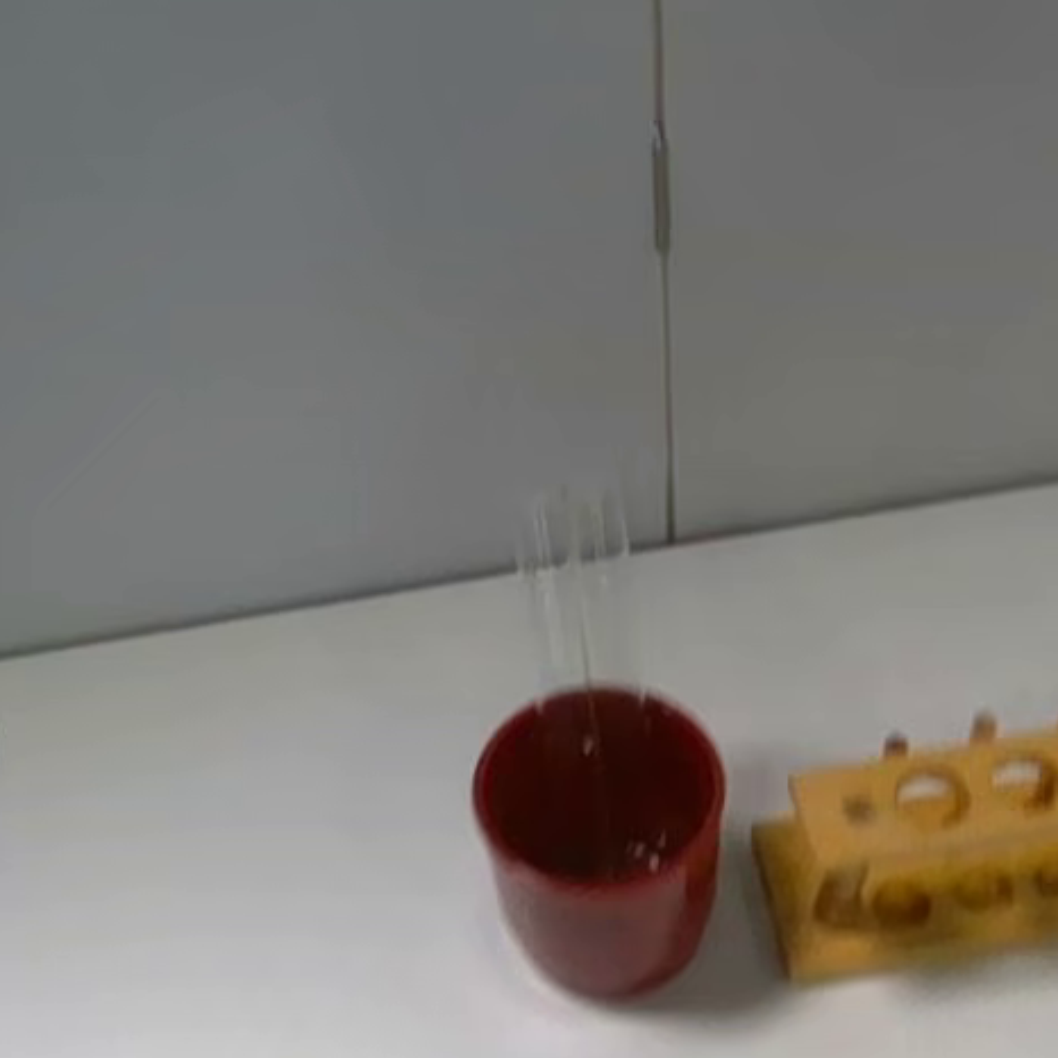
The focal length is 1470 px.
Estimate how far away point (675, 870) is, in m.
0.45
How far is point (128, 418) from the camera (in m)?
0.58
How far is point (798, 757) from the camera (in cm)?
58.1
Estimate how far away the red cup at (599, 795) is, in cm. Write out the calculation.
True size: about 10.7 cm
Endpoints: (570, 692), (655, 986)
Apparent size = sqrt((655 - 570)^2 + (986 - 692)^2) = 306 px
Depth = focal length * true size / apparent size = 1470 * 10.7 / 306 = 51.4 cm
